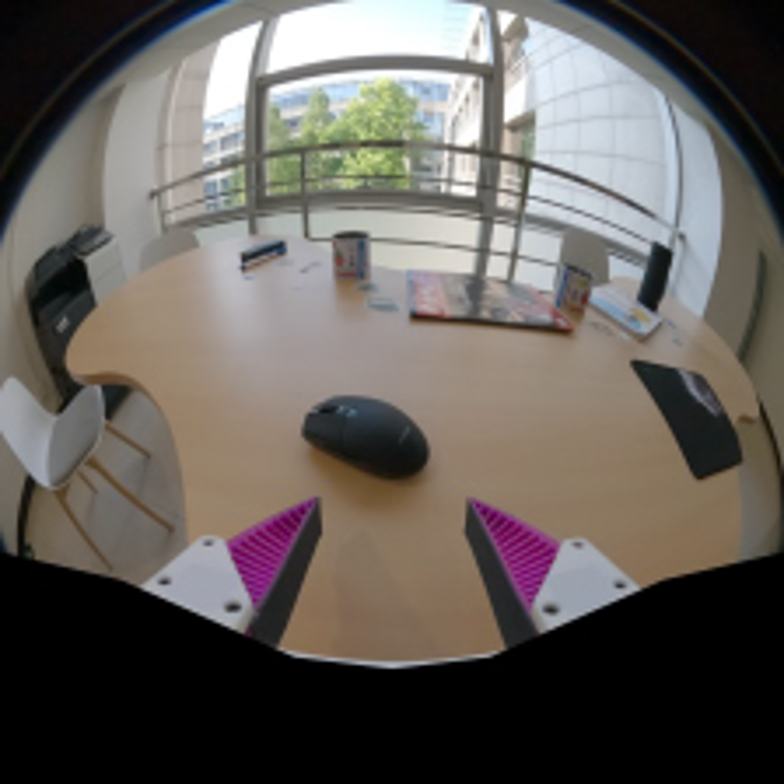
If the cup and the mouse were lined up directly in front of the lens without changing how far each is from it, which would be at least partly hidden, the cup or the mouse? Answer: the cup
If a background remover erased everything farther away than the nearer of the mouse and the cup, would the mouse be erased? Answer: no
